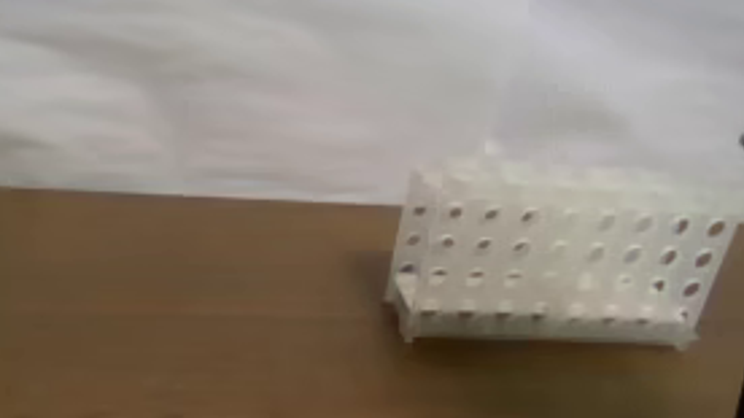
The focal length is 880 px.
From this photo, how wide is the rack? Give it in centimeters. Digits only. 9.8
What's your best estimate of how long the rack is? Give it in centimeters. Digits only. 18.9
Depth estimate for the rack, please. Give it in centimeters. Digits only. 48.5
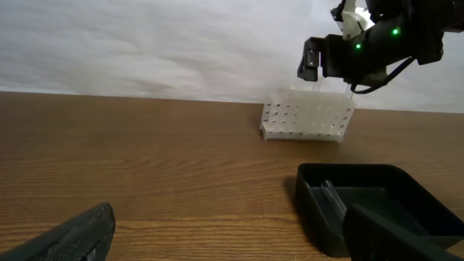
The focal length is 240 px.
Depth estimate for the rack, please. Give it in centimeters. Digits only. 48.5
